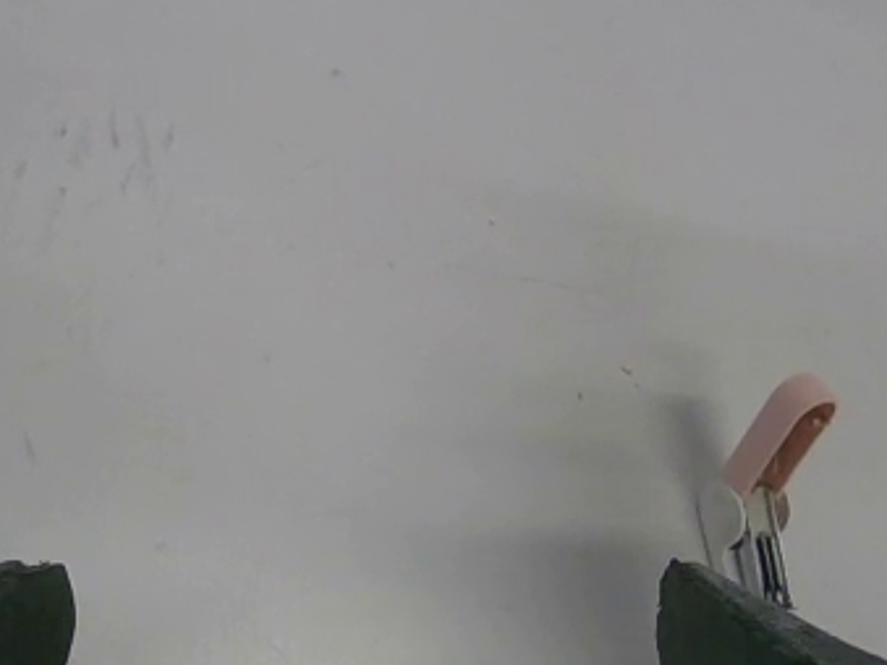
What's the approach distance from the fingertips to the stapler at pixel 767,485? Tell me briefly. 17.8 centimetres ahead.
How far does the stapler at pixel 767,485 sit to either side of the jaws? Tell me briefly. 16.6 centimetres to the right.
